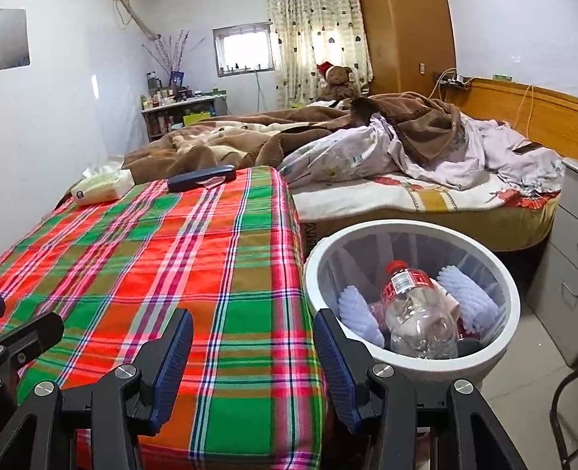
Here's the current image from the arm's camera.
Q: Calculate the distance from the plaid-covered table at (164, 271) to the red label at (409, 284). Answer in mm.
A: Roughly 267 mm
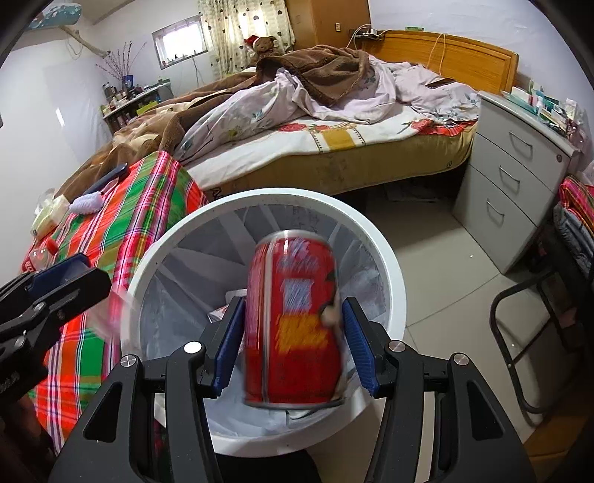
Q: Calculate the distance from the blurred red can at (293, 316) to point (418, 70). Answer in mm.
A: Roughly 1360 mm
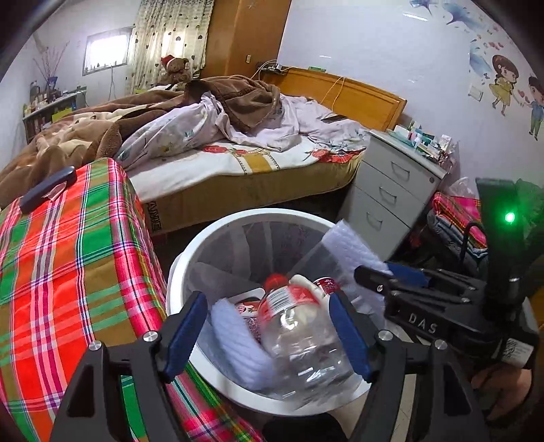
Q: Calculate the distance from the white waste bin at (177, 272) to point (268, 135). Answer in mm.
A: Roughly 779 mm
